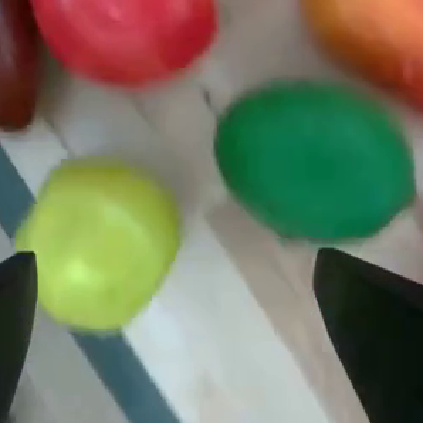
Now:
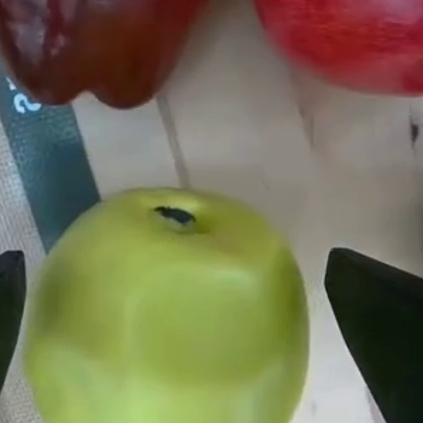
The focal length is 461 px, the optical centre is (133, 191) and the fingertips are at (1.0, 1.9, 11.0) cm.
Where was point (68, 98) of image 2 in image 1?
out of view
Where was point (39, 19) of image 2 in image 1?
out of view
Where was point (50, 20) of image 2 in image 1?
out of view
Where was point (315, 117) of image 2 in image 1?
[145, 108]
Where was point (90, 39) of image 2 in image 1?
out of view
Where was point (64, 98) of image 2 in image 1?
out of view
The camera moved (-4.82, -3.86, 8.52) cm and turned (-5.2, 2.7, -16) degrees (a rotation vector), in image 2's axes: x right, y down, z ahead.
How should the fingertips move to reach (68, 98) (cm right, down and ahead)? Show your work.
In image 1: out of view, so can't triangulate
Depth ~ 11.5 cm
Right of the camera = (x - centre x) * depth / focal length = (68 - 133) * 11.5 / 461 = -1.6 cm
Down from the camera = (y - centre y) * depth / focal length = (98 - 191) * 11.5 / 461 = -2.3 cm
Offset = (right, down, depth) - fingertips = (-1.6, -2.3, 11.5) - (1.0, 1.9, 11.0) = (-2.6, -4.2, 0.5) cm
Would the fingertips close on that exact spot? no
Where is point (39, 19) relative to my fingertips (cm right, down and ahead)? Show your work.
In image 1: out of view, so can't triangulate
Depth ~ 9.7 cm
Right of the camera = (x - centre x) * depth / focal length = (39 - 133) * 9.7 / 461 = -2.0 cm
Down from the camera = (y - centre y) * depth / focal length = (19 - 191) * 9.7 / 461 = -3.6 cm
Offset = (right, down, depth) - fingertips = (-2.0, -3.6, 9.7) - (1.0, 1.9, 11.0) = (-3.0, -5.5, -1.3) cm
Would the fingertips close on that exact spot? no
